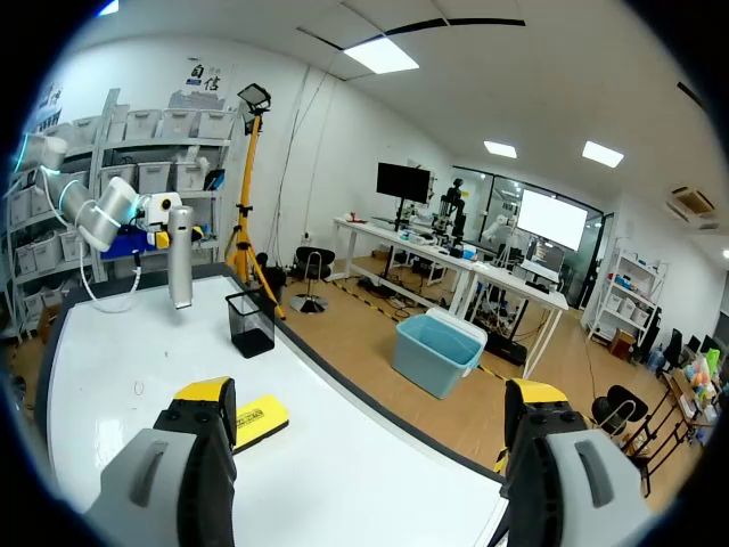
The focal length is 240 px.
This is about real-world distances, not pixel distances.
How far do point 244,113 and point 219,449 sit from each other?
2460 mm

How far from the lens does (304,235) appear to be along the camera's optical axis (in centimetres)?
291.9

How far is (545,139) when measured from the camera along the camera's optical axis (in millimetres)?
2459

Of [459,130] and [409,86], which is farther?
[459,130]

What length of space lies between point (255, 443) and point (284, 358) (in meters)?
0.19

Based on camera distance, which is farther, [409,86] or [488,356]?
[409,86]

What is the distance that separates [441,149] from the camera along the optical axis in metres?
4.70

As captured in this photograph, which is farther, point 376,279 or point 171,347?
point 376,279

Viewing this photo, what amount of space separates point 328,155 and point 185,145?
74.14 inches

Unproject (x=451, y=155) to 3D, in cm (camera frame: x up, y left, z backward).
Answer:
(306.2, -201.0, -515.4)

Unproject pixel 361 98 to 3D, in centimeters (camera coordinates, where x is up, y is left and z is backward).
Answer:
(258.3, 12.7, -273.0)

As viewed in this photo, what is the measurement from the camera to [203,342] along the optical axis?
1.252 feet

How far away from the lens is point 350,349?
67.86 inches

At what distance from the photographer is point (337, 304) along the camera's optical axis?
2.34 m

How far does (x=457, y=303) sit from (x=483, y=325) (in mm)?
804

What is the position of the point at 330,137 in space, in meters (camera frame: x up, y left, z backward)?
(1.810, 0.506, -2.659)

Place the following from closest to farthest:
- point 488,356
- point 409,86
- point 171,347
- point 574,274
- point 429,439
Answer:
point 429,439 → point 171,347 → point 488,356 → point 409,86 → point 574,274

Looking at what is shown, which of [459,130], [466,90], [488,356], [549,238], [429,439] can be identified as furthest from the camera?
[459,130]

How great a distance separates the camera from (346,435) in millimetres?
286

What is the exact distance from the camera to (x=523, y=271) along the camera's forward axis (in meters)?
1.75

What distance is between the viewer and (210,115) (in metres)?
1.16

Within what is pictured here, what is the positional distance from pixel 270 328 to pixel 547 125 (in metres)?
3.73

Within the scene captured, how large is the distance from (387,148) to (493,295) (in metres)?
2.75
